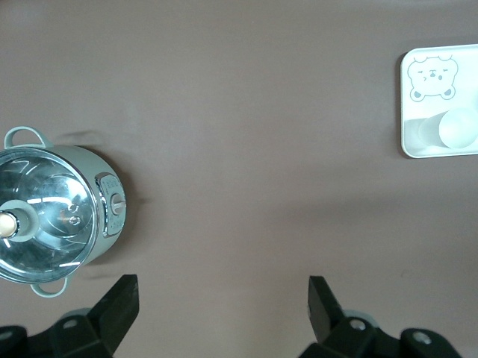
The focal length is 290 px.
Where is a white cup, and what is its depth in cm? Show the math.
Position in the image: (452, 128)
Opposite edges: (448, 111), (448, 147)
Apparent size = 147 - 111 = 36 px
Physical size ≈ 6.6 cm
Distance from the camera = focal length · physical size / apparent size = 290 · 6.6 / 36 = 53.2 cm
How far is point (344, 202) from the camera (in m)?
0.623
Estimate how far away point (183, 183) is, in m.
0.624
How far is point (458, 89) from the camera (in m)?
0.594
